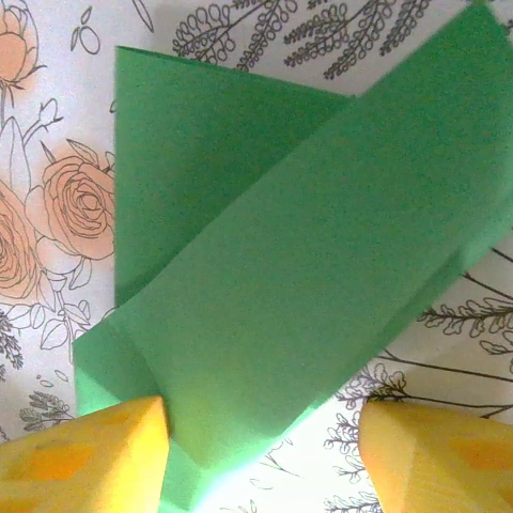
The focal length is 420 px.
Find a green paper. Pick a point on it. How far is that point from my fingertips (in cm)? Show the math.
Where the fingertips would meet: at (273, 415), depth: about 9.3 cm
Green paper: at (273, 285), depth: about 7.8 cm
Ahead = object depth - fingertip depth = 7.8 - 9.3 = -1.5 cm
Right of the fingertips: about 0.0 cm
Down from the fingertips: about -3.0 cm
Distance = sqrt(ahead^2 + right^2 + down^2) = sqrt((-1.5)^2 + 0.0^2 + (-3.0)^2) = 3.4 cm
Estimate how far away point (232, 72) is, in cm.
7.4
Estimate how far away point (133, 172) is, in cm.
8.9
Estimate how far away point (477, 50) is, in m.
0.058
